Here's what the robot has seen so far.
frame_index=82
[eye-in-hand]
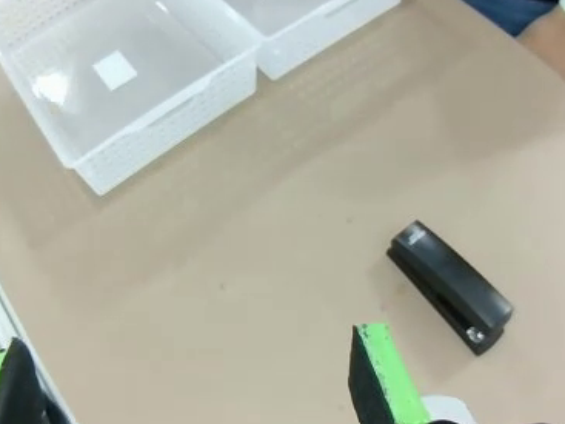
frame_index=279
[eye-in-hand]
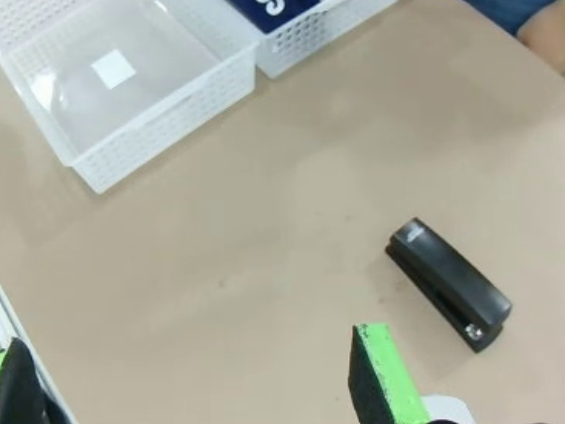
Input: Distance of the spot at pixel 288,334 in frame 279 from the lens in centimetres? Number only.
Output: 44.8
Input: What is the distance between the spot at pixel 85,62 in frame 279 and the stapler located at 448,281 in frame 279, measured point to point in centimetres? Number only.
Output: 45.4
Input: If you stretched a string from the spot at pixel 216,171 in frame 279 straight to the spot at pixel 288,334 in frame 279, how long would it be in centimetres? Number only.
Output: 16.9
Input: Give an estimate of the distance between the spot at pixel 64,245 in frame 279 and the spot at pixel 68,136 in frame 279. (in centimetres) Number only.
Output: 12.4
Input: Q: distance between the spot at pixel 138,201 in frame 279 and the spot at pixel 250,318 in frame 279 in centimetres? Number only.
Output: 15.6
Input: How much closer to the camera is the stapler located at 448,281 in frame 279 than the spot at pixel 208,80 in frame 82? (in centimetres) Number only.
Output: 6.6
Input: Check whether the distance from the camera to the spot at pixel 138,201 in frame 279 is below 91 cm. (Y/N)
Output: Y.
